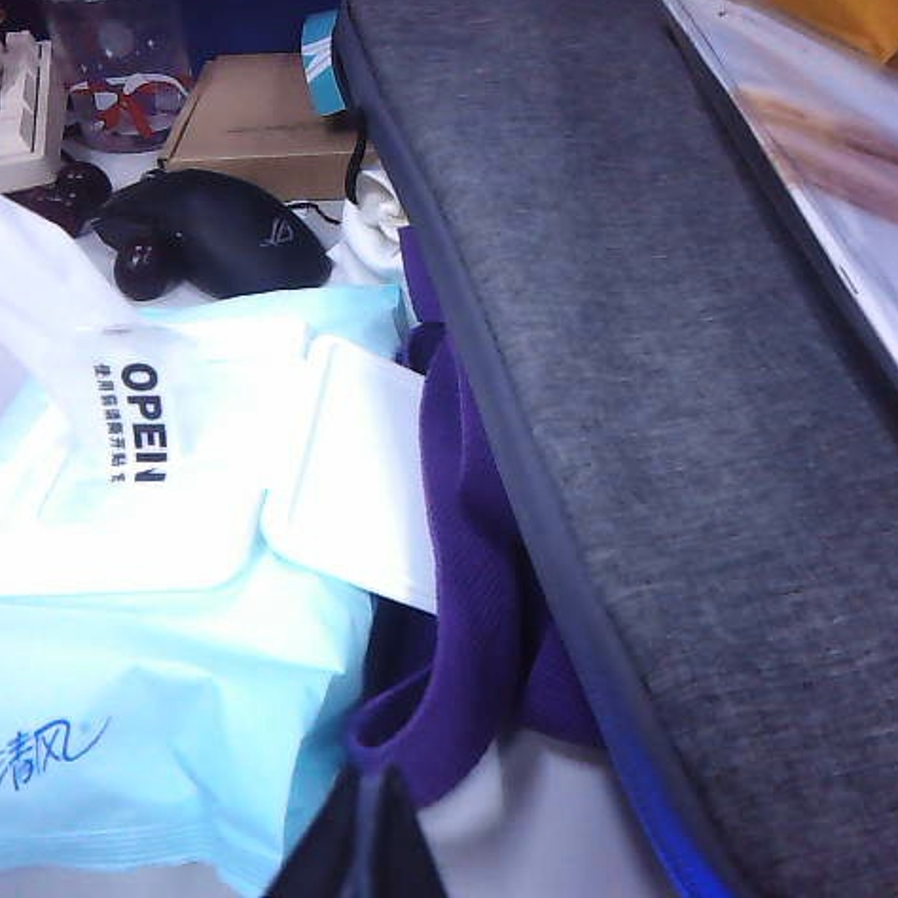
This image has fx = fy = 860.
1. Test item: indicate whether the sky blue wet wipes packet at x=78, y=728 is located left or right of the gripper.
Left
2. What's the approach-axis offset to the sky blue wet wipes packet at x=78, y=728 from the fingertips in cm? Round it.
6 cm
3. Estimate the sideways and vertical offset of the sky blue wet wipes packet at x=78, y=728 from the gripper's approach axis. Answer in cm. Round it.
Left: 7 cm and down: 6 cm
